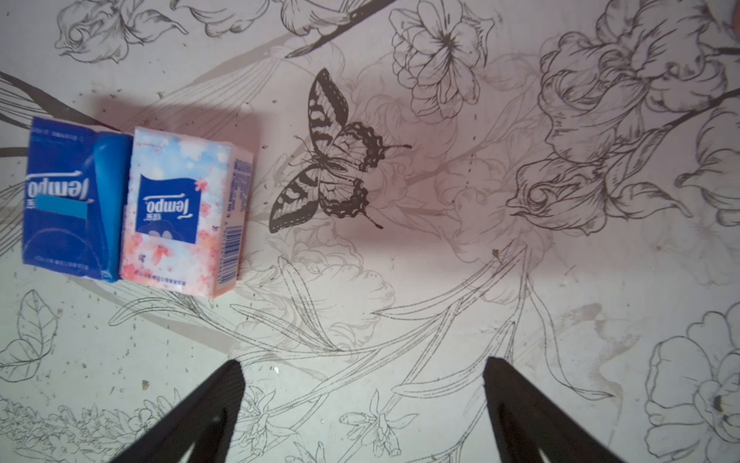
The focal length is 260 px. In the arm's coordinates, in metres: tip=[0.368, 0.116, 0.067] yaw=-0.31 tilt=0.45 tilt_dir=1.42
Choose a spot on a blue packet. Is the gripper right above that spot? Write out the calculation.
Blue packet: at (68, 201)
Spot straight below the gripper: (372, 317)
Offset right in the image ≈ -0.154 m
Offset up in the image ≈ 0.061 m
Image right, in the arm's axes = (cos(yaw), sin(yaw)) = (cos(-0.31), sin(-0.31)) = (0.952, -0.305)
Image up, in the arm's axes = (-sin(yaw), cos(yaw)) = (0.305, 0.952)
Move = offset right × image right + offset up × image up = -0.154 × (0.952, -0.305) + 0.061 × (0.305, 0.952) = (-0.128, 0.105) m
Target = tip + move = (0.368, 0.116) + (-0.128, 0.105) = (0.240, 0.221) m
Distance to move = √((-0.128)² + 0.105²) = 0.166 m
Lined up (within 0.02 m)? 0.166 ≥ 0.02, so no
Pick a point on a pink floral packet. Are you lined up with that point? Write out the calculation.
Pink floral packet: at (180, 212)
Spot straight below the gripper: (372, 317)
Offset right in the image ≈ -0.095 m
Offset up in the image ≈ 0.056 m
Image right, in the arm's axes = (cos(yaw), sin(yaw)) = (cos(-0.31), sin(-0.31)) = (0.952, -0.305)
Image up, in the arm's axes = (-sin(yaw), cos(yaw)) = (0.305, 0.952)
Move = offset right × image right + offset up × image up = -0.095 × (0.952, -0.305) + 0.056 × (0.305, 0.952) = (-0.073, 0.082) m
Target = tip + move = (0.368, 0.116) + (-0.073, 0.082) = (0.295, 0.198) m
Distance to move = √((-0.073)² + 0.082²) = 0.110 m
Lined up (within 0.02 m)? 0.110 ≥ 0.02, so no
